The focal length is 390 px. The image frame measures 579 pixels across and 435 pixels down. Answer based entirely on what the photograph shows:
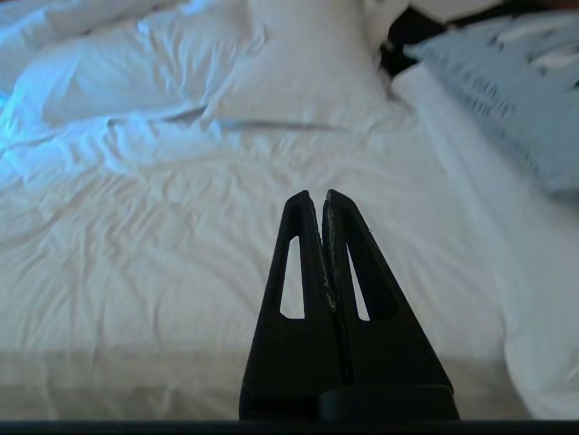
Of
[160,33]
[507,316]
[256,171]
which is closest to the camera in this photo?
[507,316]

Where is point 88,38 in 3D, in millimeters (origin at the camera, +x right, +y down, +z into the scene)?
(-564, -501, 1091)

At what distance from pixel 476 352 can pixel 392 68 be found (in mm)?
908

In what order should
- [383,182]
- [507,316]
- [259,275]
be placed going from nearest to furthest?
[507,316] → [259,275] → [383,182]

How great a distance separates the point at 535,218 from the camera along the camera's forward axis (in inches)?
18.91

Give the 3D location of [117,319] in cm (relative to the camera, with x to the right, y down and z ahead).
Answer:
(-23.7, 14.1, 53.4)

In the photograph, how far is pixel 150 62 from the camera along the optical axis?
1.022 m

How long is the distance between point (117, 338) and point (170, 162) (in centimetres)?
43.8

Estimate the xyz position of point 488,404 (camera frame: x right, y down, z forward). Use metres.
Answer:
(0.248, 0.232, 0.474)

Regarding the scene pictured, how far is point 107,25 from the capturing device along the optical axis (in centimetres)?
143.3

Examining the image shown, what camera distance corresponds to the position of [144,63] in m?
1.022

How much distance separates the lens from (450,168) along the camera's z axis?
685 millimetres

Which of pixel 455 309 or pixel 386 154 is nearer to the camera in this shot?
pixel 455 309

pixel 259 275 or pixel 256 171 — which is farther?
pixel 256 171

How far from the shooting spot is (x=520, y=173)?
0.535 meters

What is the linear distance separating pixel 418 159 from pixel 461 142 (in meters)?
0.093

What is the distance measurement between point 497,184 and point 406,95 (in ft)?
1.467

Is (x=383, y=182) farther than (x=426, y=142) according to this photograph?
No

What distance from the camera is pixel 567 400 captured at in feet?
1.222

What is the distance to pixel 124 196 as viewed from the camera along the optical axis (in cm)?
76.7

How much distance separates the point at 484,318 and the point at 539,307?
0.220ft

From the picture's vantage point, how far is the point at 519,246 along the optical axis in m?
0.485

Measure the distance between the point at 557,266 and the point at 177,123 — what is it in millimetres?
899
